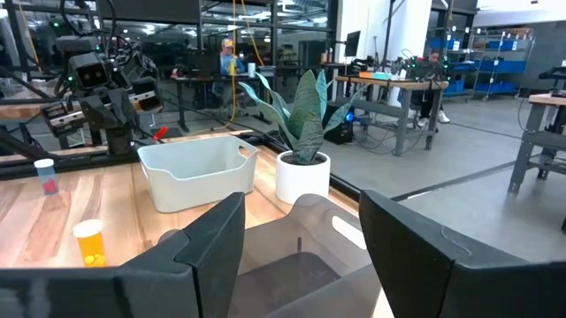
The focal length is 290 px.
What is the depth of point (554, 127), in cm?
232.5
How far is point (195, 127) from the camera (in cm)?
415.4
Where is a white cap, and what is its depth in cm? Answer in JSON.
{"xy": [46, 162], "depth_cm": 51.8}
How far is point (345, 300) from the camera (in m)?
0.236
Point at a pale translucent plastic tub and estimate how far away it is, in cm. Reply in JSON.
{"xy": [197, 159], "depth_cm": 59.9}
